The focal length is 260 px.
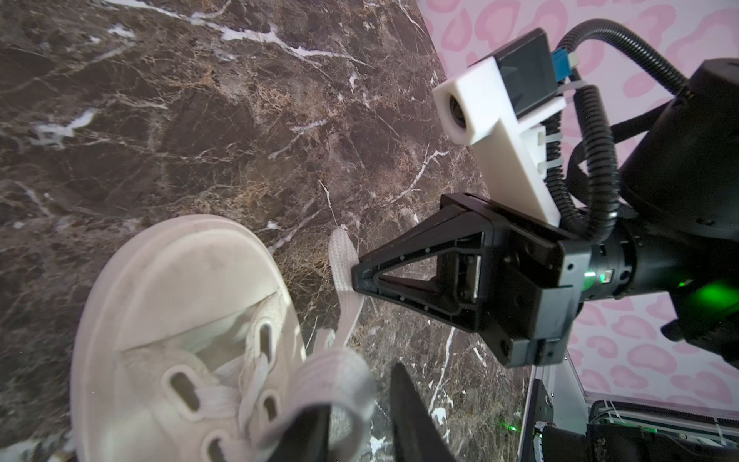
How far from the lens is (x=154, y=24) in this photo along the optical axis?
177 mm

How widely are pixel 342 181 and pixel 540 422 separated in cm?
48.6

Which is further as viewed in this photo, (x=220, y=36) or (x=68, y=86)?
(x=220, y=36)

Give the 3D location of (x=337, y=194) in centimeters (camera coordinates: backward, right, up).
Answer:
(-25.3, -2.2, 3.3)

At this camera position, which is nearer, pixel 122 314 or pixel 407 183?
pixel 122 314

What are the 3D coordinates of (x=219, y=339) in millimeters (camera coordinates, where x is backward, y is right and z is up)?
(-120, -65, -47)

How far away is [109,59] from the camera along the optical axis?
15.6 cm

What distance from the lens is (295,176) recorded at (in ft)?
0.740

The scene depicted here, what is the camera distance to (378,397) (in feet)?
0.770

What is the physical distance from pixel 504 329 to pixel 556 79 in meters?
0.120

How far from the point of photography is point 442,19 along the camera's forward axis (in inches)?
20.81

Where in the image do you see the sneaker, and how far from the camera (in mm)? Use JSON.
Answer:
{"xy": [171, 320], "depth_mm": 111}

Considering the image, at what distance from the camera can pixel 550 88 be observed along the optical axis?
0.403 feet

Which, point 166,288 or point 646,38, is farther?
point 646,38

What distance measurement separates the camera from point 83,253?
0.132 metres

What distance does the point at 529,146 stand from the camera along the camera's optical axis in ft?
0.454

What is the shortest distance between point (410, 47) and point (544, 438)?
2.019 feet

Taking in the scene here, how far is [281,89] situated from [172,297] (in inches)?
7.58
